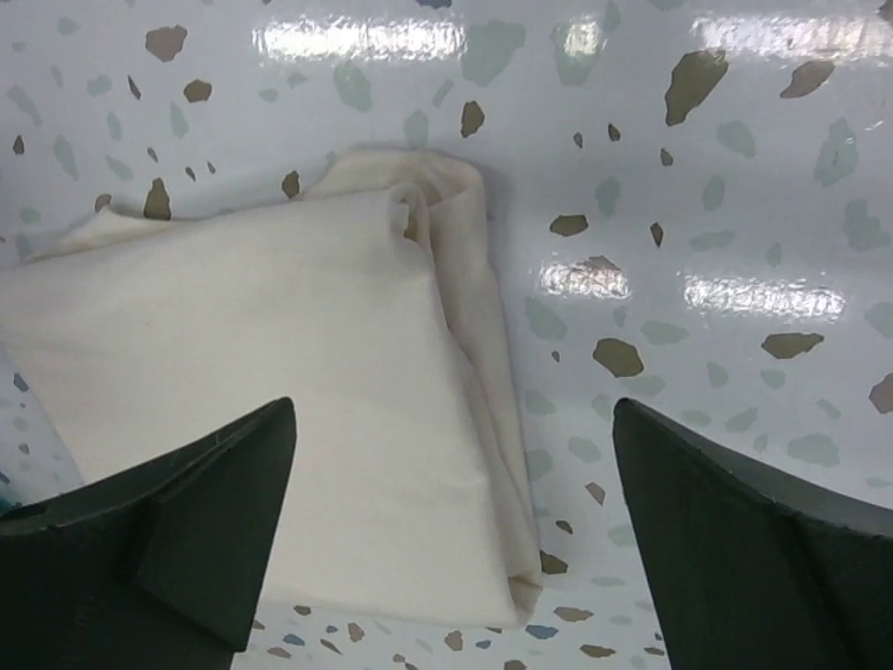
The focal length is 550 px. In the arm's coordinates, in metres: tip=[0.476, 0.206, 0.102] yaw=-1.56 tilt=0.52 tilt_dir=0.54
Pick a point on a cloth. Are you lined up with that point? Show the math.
Cloth: pixel (345, 300)
Going straight down, the gripper lands at: (514, 302)
Offset right in the image ≈ -0.058 m
Offset up in the image ≈ 0.007 m
Image right, in the arm's axes = (cos(yaw), sin(yaw)) = (cos(-1.56), sin(-1.56)) = (0.011, -1.000)
Image up, in the arm's axes = (-sin(yaw), cos(yaw)) = (1.000, 0.011)
Move = offset right × image right + offset up × image up = -0.058 × (0.011, -1.000) + 0.007 × (1.000, 0.011) = (0.006, 0.058) m
Goal = tip + move = (0.476, 0.206) + (0.006, 0.058) = (0.482, 0.264) m
Length of the move = √(0.006² + 0.058²) = 0.058 m
Lined up (within 0.02 m)? 0.058 ≥ 0.02, so no
